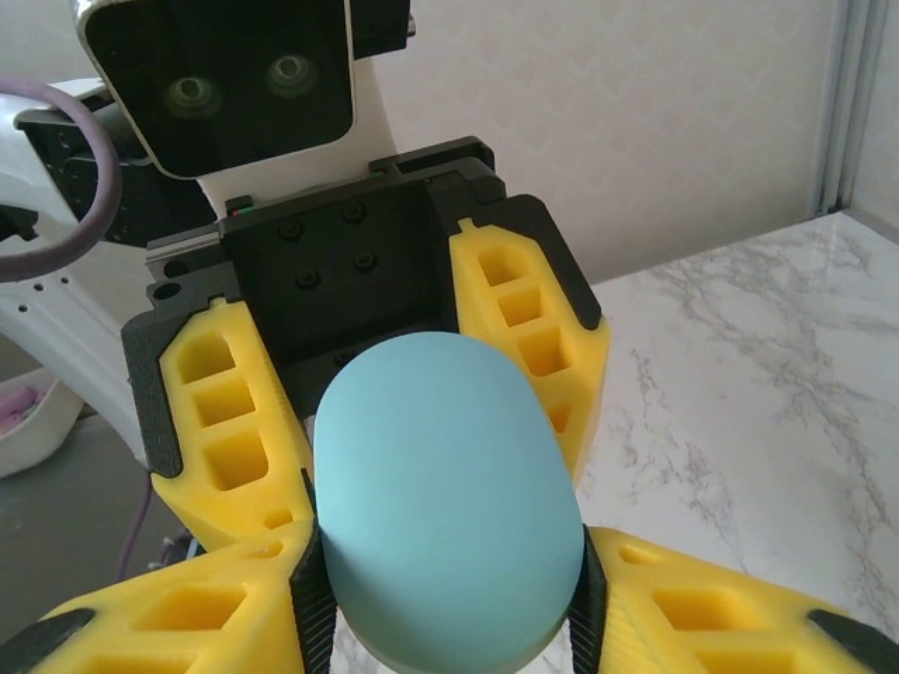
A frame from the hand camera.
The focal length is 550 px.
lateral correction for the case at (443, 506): Left: 2 mm.
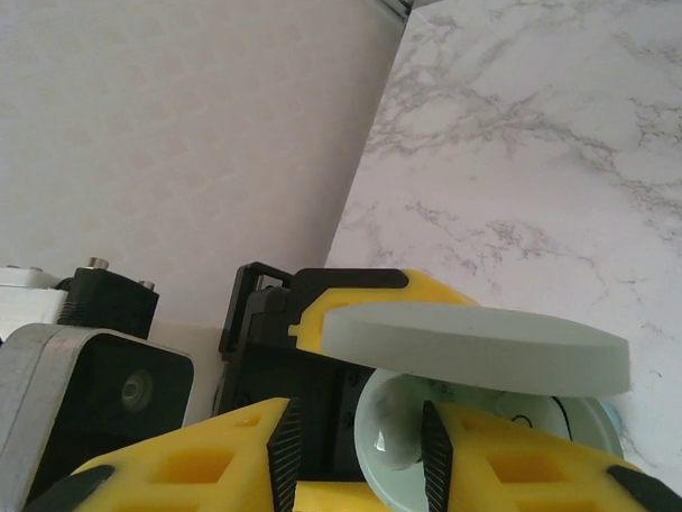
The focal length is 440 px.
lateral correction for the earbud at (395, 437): Right: 7 mm.
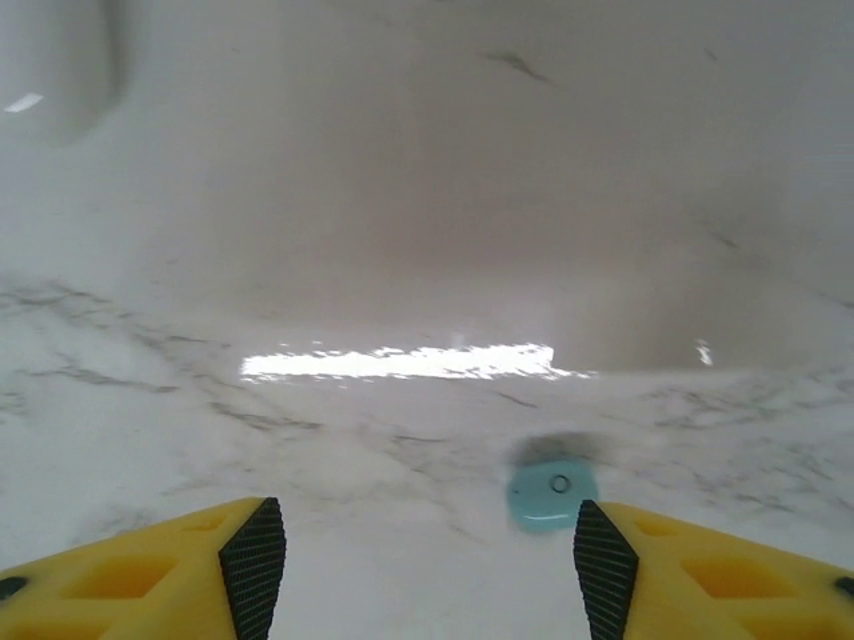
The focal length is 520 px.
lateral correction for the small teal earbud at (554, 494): Right: 27 mm.
